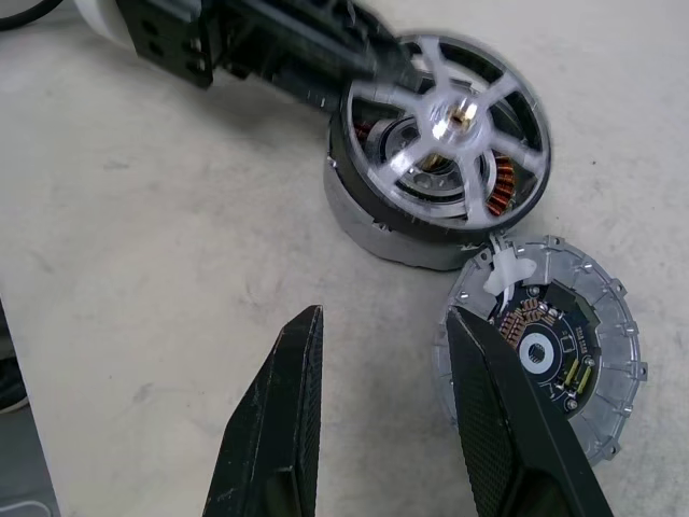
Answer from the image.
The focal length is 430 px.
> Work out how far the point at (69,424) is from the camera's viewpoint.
5.7in
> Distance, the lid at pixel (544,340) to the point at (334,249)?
3.4in
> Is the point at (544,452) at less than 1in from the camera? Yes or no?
no
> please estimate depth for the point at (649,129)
9.1in
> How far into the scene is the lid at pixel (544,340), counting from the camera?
6.0in
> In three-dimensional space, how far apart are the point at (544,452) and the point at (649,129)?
9.5in
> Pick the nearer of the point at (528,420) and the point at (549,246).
the point at (528,420)
